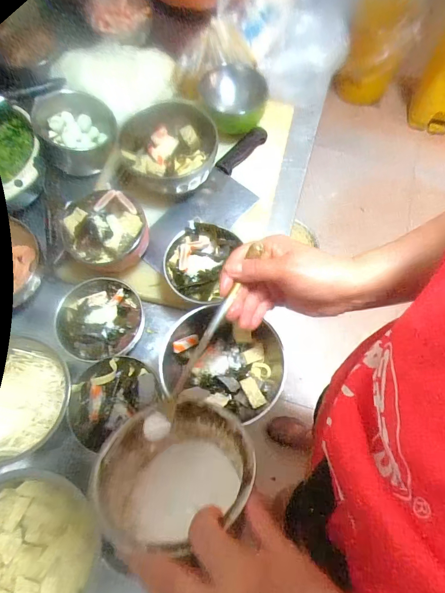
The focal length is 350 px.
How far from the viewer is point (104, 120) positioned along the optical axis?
66.9cm

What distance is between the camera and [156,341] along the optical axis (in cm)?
54.4

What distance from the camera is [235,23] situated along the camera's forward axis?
0.721 m

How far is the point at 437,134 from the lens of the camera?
1.759 meters

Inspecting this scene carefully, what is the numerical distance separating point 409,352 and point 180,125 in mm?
537

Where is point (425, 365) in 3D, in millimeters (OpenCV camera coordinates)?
(112, 38, 195)

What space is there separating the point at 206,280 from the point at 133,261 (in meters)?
0.136

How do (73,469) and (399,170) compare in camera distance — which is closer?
(73,469)

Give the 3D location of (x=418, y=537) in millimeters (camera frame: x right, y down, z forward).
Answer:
(96, 118, 174)

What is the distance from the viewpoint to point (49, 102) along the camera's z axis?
2.069 ft

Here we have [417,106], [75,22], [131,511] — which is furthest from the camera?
[417,106]

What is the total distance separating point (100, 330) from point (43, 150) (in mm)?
325

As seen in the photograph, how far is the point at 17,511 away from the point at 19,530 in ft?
0.069

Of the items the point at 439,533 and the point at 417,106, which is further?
the point at 417,106

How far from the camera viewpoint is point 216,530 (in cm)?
24.3

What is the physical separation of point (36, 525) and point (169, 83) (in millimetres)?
750

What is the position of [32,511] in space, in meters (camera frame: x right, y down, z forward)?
(-0.231, 0.262, 0.430)

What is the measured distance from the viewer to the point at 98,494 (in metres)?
0.288

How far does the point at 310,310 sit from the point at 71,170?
501 mm

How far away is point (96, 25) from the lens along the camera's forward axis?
72.5 cm

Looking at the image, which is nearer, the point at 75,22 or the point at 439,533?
the point at 439,533

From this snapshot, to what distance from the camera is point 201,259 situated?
49.5 cm

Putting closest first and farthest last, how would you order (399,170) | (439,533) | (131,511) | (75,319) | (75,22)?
(439,533) → (131,511) → (75,319) → (75,22) → (399,170)
